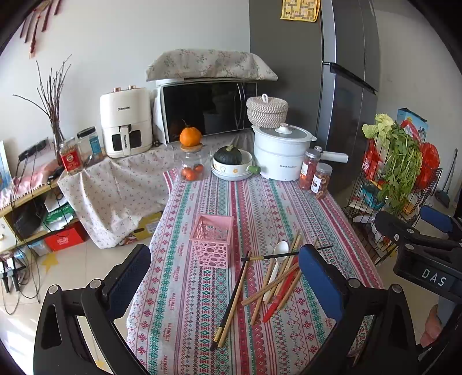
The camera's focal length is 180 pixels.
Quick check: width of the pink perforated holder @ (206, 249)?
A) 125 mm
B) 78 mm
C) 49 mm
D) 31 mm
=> B) 78 mm
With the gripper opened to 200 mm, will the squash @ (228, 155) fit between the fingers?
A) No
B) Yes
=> B) Yes
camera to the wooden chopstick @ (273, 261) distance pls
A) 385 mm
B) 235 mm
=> A) 385 mm
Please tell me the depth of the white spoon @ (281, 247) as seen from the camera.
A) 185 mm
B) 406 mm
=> B) 406 mm
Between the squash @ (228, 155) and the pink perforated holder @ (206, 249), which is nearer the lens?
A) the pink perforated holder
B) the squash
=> A) the pink perforated holder
